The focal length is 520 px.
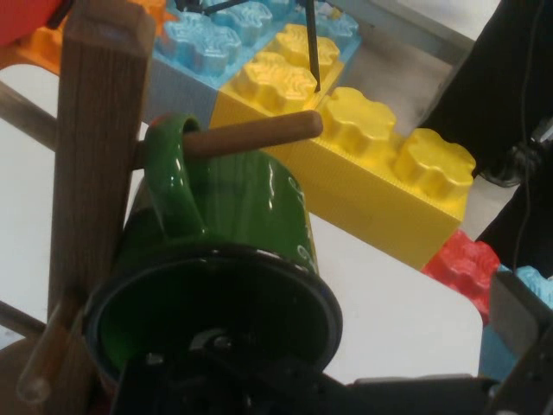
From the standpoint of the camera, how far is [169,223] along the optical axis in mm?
161

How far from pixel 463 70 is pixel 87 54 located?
801 millimetres

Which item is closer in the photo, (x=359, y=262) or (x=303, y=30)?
(x=359, y=262)

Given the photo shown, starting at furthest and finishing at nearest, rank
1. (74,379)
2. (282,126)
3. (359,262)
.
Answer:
(359,262) → (74,379) → (282,126)

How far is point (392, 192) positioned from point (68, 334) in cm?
70.1

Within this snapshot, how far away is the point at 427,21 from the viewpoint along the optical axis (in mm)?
1114

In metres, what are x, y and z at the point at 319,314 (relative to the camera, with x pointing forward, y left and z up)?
(0.179, -0.014, -0.037)

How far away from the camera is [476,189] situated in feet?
5.770

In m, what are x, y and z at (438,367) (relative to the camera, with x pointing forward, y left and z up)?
(0.491, -0.150, -0.149)

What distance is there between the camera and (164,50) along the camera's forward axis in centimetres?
85.6

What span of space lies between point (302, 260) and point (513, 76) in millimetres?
739

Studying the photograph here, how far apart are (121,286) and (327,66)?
2.831 ft

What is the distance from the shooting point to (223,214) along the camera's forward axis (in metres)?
0.171

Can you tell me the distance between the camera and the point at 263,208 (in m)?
0.182

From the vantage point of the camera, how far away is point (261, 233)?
0.171 metres

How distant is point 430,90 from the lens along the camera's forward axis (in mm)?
2266

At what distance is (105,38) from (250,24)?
0.865 m

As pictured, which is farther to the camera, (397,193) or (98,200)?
(397,193)

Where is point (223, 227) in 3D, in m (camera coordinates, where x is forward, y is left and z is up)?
(0.167, 0.017, -0.007)

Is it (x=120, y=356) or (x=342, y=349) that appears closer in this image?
(x=120, y=356)

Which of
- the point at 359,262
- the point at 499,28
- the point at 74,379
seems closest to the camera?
the point at 74,379

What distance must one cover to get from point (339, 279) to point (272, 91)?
0.411 meters

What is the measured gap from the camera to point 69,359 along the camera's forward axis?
0.240 meters
